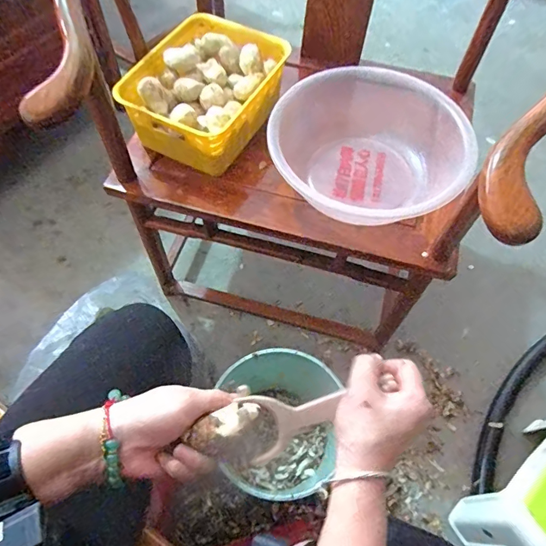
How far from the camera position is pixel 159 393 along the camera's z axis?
0.358 m

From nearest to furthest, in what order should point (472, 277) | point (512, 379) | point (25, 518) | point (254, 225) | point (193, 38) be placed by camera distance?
point (25, 518) < point (254, 225) < point (193, 38) < point (512, 379) < point (472, 277)

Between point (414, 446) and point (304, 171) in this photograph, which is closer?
point (304, 171)

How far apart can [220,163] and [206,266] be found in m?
0.409

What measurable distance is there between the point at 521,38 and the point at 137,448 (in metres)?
1.811

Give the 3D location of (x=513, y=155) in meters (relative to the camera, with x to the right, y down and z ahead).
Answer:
(0.240, -0.117, 0.442)

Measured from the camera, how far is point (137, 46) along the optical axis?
2.397 feet

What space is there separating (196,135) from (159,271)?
39.0 cm

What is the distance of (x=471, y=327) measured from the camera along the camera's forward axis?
1.019m

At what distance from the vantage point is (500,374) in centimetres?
95.4

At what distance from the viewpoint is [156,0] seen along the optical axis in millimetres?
1509

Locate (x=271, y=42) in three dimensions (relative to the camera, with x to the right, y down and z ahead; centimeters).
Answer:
(-0.3, -38.6, 74.1)

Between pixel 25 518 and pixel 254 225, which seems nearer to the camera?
pixel 25 518

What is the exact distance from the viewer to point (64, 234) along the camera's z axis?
108.9cm

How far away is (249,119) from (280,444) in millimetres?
523

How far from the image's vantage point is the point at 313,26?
2.725ft

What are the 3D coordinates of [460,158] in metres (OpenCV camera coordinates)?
(0.269, -0.163, 0.632)

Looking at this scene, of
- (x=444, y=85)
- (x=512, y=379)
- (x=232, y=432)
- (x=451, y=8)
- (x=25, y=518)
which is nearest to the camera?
(x=25, y=518)

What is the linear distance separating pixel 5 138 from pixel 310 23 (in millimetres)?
777

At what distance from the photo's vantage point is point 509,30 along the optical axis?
1.563 meters

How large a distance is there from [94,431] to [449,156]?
617 mm

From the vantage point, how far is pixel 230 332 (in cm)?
100.1

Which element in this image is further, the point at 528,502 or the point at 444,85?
the point at 444,85
